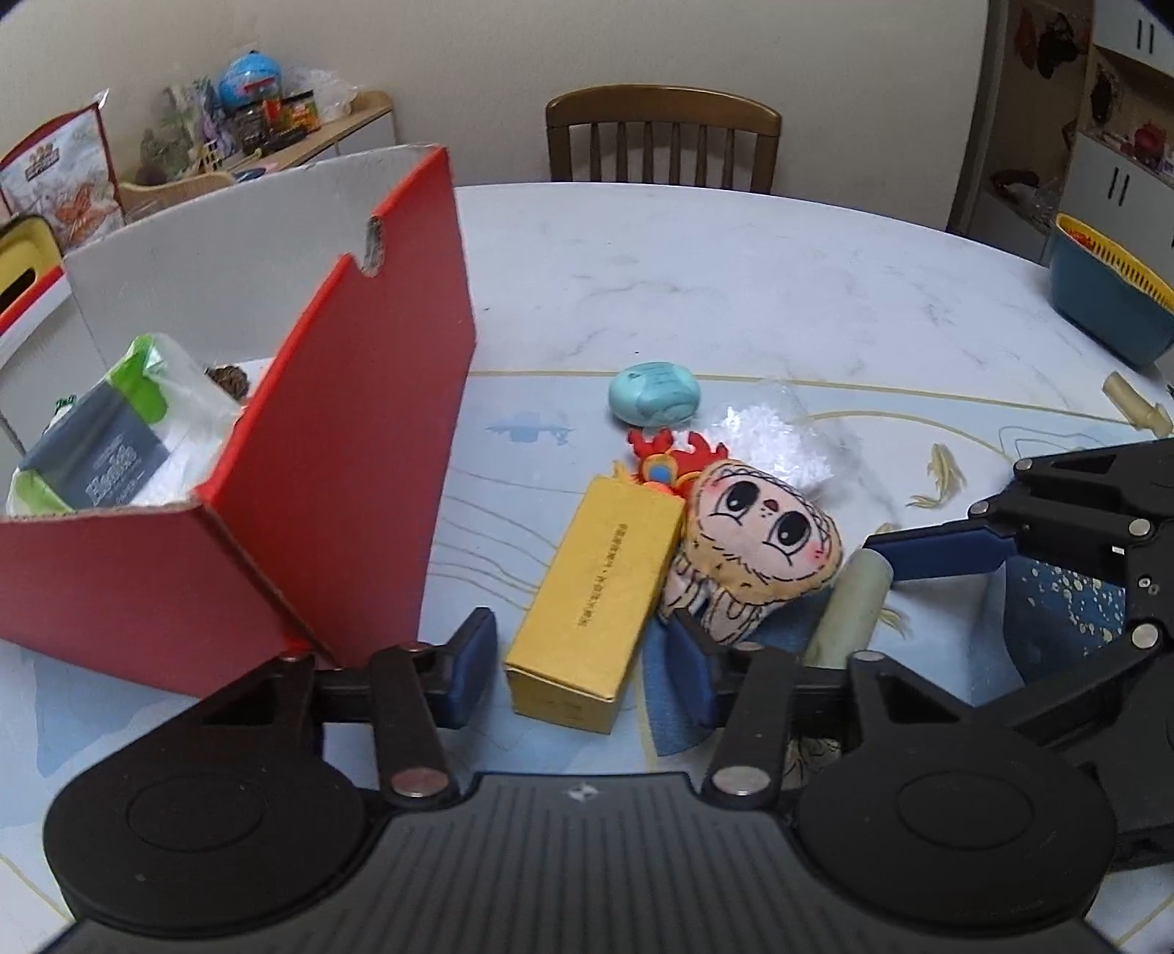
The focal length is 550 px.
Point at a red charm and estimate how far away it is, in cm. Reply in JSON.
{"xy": [660, 458], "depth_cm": 19.8}
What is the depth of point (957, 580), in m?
0.178
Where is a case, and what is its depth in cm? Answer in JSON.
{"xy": [850, 611], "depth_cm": 15.0}
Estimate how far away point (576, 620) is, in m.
0.141
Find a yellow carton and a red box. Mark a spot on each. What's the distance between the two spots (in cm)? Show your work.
Yellow carton: pixel (587, 603), depth ~ 14.4 cm
Red box: pixel (354, 470), depth ~ 13.1 cm
Gap in the image plane ~ 6.9 cm
Depth gap = 14.4 - 13.1 = 1.3 cm
Straight-line distance = sqrt(gap in the image plane**2 + depth gap**2) = sqrt(6.9**2 + 1.3**2) = 7.0 cm
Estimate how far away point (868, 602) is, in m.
0.152
